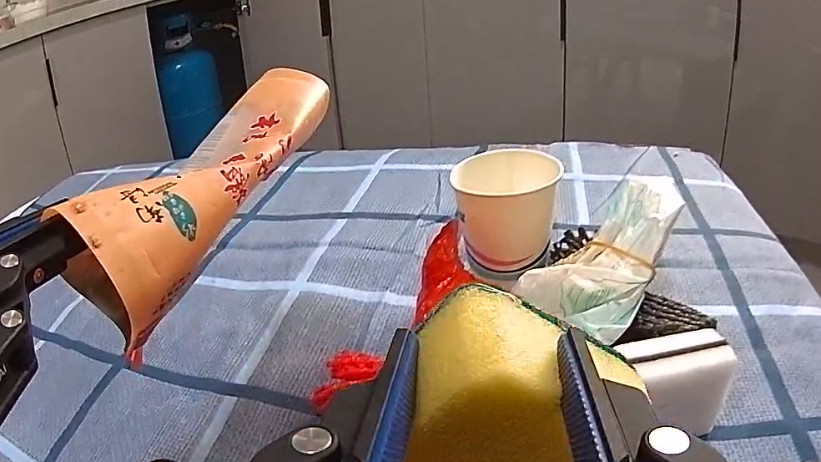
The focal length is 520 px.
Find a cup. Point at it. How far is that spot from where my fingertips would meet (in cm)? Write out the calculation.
Where the fingertips would meet: at (488, 359), depth ≈ 12.9 cm
Cup: at (512, 209), depth ≈ 30.5 cm
Ahead = object depth - fingertip depth = 30.5 - 12.9 = 17.6 cm
Right of the fingertips ≈ 1.6 cm
Down from the fingertips ≈ -4.1 cm
Distance = √(ahead² + right² + down²) = √(17.6² + 1.6² + (-4.1)²) = 18.1 cm
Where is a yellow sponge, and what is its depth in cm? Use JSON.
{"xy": [489, 432], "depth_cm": 10.8}
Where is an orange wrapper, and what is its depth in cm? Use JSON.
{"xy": [150, 231], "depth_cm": 13.8}
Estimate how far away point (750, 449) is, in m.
0.218
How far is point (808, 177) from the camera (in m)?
1.079
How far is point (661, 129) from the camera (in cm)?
122.5
